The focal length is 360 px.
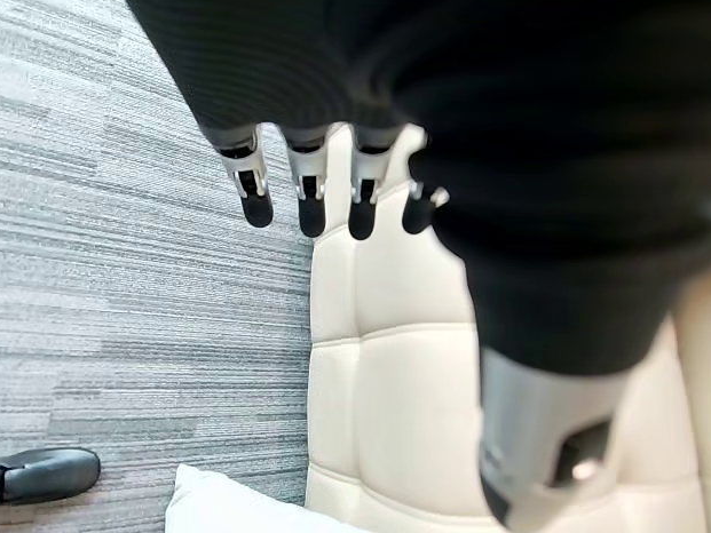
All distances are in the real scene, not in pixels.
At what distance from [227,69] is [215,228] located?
622 mm

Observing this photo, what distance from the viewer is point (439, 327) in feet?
1.31

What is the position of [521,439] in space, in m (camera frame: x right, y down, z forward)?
(0.031, 0.033, 0.065)

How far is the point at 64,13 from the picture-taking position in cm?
62.3

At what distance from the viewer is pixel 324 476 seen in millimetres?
550

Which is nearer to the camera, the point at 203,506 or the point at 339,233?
the point at 203,506

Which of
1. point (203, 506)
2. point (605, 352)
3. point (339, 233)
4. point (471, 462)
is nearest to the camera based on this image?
point (605, 352)

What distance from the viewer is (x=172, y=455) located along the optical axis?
537 millimetres

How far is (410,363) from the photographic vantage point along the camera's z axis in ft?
1.39

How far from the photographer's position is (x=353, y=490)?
47.9 cm

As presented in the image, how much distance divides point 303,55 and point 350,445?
53.9 centimetres

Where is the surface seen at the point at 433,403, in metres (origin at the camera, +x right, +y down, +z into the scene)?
(0.086, 0.151, 0.385)

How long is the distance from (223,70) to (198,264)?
603 mm

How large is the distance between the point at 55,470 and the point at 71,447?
0.03 m

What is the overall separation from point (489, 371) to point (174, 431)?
2.005 ft

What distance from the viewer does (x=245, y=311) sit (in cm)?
64.1

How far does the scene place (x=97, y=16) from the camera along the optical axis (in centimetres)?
64.7

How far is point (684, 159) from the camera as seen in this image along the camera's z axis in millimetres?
45

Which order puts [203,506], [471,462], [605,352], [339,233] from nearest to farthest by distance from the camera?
1. [605,352]
2. [471,462]
3. [203,506]
4. [339,233]

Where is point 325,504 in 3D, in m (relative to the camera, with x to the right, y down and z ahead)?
(-0.045, 0.362, 0.528)

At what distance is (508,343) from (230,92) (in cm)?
7.7

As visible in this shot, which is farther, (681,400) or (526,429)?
(681,400)

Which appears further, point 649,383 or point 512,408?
point 649,383
